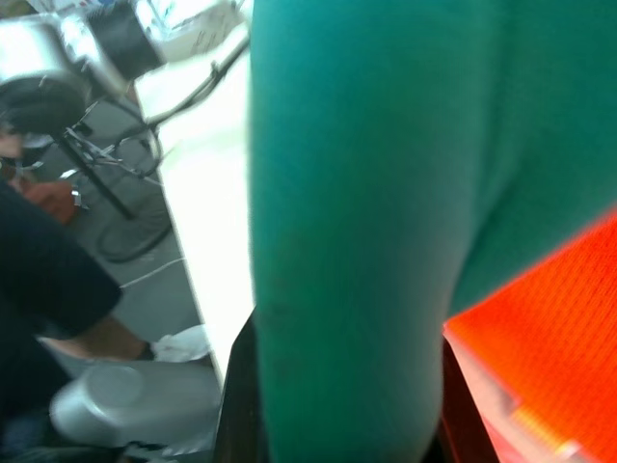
[INFO] the surface at column 290, row 341 camera distance (centimetres): 6.6
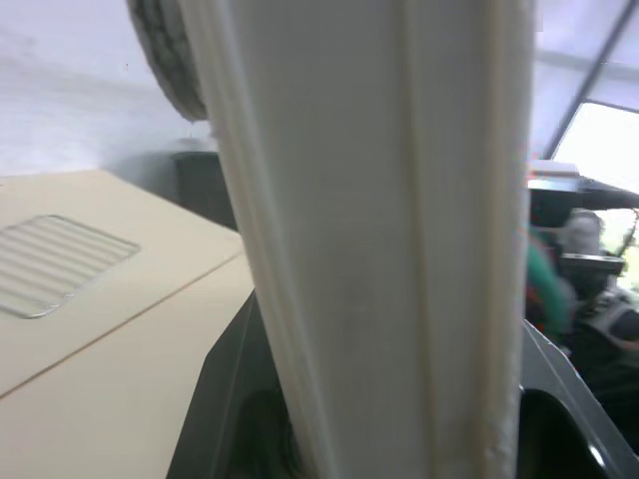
[INFO] the surface at column 13, row 295 camera distance (centimetres): 39.7
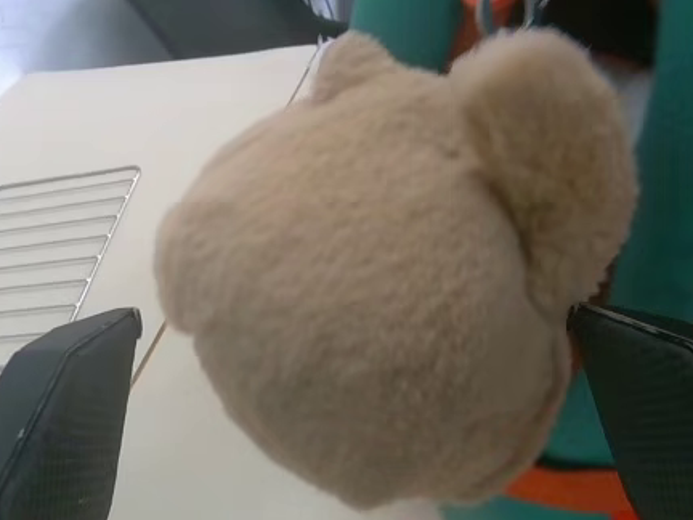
[INFO] the surface at column 328, row 73 camera distance (centimetres): 10.1
